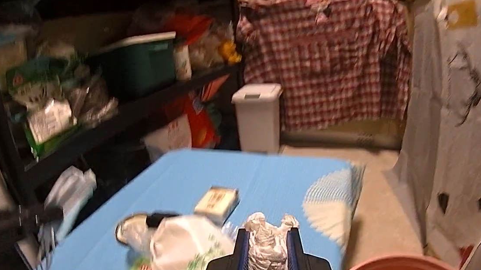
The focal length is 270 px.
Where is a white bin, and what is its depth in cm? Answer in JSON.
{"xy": [256, 102], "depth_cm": 111.3}
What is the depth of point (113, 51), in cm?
57.4
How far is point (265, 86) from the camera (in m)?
1.225
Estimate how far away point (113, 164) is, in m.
0.704
